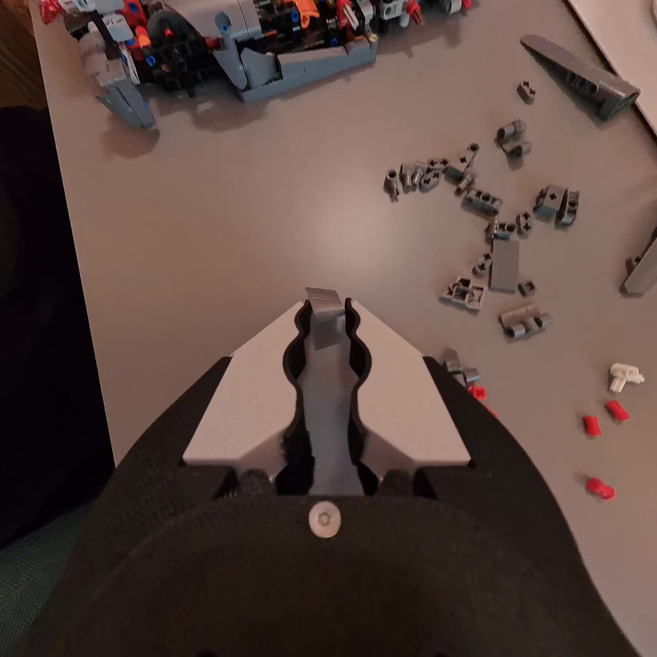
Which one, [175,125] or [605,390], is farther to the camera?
[175,125]

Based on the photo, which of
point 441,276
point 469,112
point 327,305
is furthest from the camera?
point 469,112

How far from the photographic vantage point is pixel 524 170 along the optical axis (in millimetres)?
183

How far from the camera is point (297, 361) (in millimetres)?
104

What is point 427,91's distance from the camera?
196mm

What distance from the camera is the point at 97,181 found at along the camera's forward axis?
0.609ft

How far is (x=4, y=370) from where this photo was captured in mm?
173

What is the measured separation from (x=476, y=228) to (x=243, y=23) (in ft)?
0.596

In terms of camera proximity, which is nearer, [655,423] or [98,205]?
[655,423]

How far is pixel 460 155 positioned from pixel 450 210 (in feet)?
0.115

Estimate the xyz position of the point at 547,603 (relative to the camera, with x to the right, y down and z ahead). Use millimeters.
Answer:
(32, 40, 41)

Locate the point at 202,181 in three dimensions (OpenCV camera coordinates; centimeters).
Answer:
(-8.5, -9.9, 18.5)

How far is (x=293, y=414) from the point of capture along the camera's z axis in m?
0.073

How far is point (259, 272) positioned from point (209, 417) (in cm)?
11.7

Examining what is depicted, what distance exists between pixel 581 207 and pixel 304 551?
0.242 m

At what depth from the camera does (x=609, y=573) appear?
139mm

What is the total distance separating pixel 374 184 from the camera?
183 millimetres

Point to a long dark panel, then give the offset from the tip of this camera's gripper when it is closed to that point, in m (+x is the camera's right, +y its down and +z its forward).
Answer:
(583, 78), offset (0.169, -0.151, 0.031)
